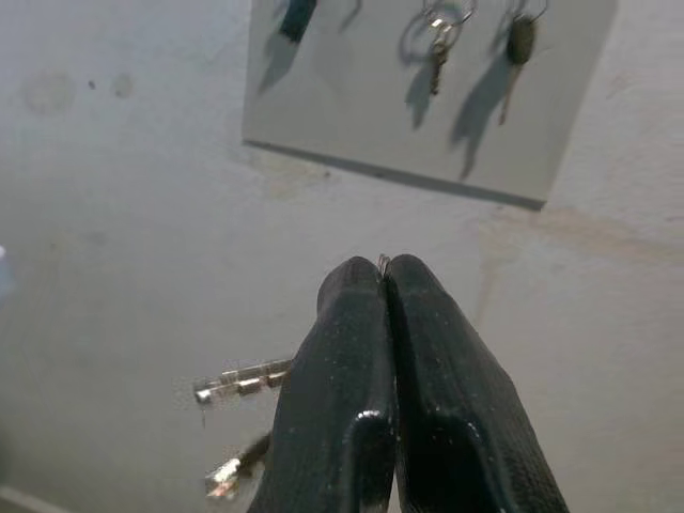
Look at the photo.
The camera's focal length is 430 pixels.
what is distance of the spot at (583, 429) to the camera
(A) 18 inches
(B) 27 inches

A

At what distance from the camera does the spot at (437, 131) appear?
(A) 4 inches
(B) 7 inches
(C) 15 inches
(D) 32 inches

C

Estimate how far from the lens the spot at (482, 65) is.
(A) 9 inches
(B) 14 inches
(C) 22 inches

B

Estimate the camera's range to the spot at (518, 45).
(A) 54 inches
(B) 22 inches
(C) 34 inches
(D) 14 inches

D

Is it more than 8.9 inches from the camera to the spot at (455, 175)?
(A) No
(B) Yes

B

